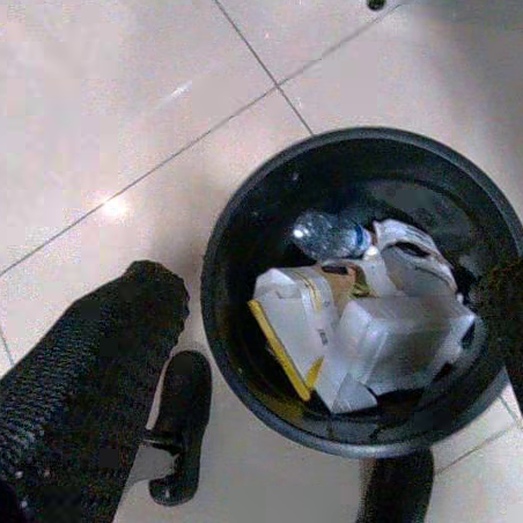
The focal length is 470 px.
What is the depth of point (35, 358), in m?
0.073
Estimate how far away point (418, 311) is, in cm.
41.1
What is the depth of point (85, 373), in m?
0.067
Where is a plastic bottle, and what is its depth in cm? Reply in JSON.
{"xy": [324, 236], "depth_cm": 45.6}
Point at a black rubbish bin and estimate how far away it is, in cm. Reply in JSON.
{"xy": [370, 175], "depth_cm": 44.3}
